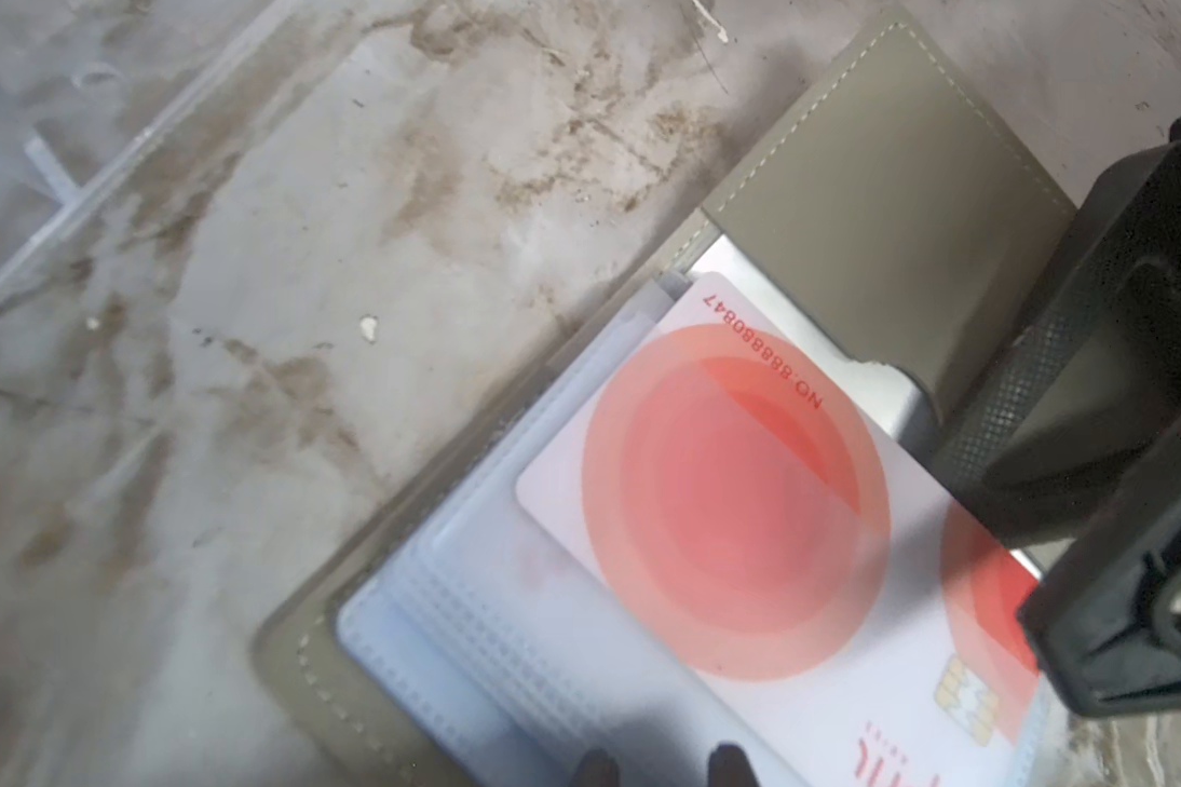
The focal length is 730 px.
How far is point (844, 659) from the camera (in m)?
0.11
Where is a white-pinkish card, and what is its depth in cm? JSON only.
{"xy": [729, 496], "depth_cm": 11.5}
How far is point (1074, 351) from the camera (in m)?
0.13
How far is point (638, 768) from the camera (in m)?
0.10
